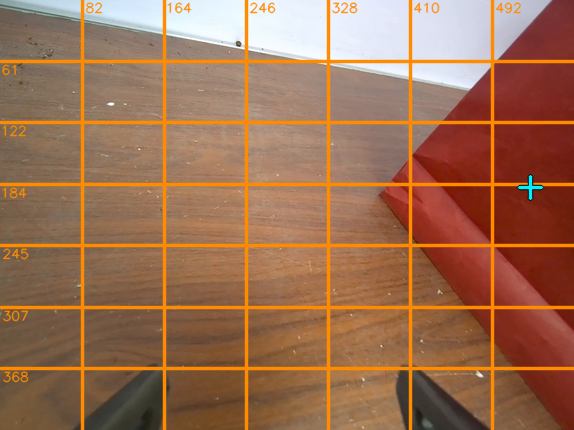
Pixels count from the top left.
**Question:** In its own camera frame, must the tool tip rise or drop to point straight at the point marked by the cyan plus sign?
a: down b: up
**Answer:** b

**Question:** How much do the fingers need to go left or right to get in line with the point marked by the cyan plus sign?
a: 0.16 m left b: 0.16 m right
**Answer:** b

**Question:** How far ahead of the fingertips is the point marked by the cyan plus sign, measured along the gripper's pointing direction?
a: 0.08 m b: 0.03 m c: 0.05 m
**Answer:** a

